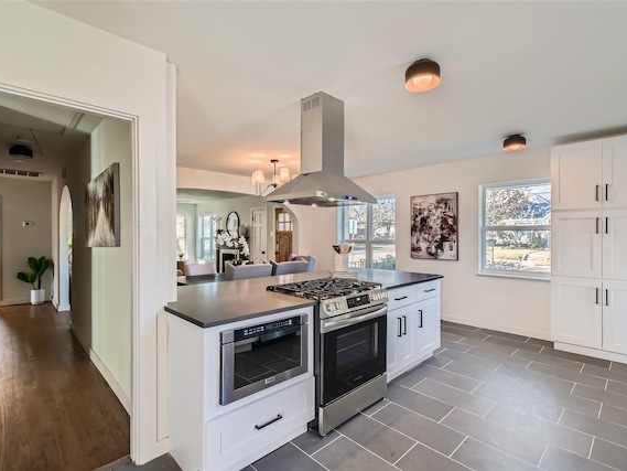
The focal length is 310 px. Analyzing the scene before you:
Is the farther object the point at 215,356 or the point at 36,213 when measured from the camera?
the point at 36,213

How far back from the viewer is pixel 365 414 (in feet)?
7.67

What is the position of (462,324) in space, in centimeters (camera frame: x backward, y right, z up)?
(-459, 221, -132)

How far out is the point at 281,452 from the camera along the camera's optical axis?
1.93 m

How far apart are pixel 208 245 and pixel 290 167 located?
21.3 ft

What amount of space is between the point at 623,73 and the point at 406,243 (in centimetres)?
342

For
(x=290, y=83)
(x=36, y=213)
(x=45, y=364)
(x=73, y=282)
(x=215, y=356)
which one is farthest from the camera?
(x=36, y=213)

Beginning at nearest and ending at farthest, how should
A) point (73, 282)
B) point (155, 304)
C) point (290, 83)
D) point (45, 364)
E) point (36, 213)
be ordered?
point (155, 304)
point (290, 83)
point (45, 364)
point (73, 282)
point (36, 213)

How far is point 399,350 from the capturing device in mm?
2802

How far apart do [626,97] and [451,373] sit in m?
2.80

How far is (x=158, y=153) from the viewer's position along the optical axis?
6.39ft

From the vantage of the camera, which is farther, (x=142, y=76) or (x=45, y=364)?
(x=45, y=364)

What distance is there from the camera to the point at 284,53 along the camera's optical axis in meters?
1.95

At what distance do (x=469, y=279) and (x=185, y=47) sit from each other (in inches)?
174

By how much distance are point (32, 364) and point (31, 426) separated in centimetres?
139

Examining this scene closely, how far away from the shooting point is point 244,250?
8.24m

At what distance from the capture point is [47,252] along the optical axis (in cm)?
633

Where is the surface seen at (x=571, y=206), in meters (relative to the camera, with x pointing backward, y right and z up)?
(-3.40, 2.86, 0.32)

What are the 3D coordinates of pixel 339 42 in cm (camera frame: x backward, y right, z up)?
(-182, 16, 112)

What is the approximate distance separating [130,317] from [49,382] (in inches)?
65.2

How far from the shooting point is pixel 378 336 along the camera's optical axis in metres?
2.49

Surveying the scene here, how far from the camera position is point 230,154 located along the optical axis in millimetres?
4448

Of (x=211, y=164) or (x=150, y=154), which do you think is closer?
(x=150, y=154)
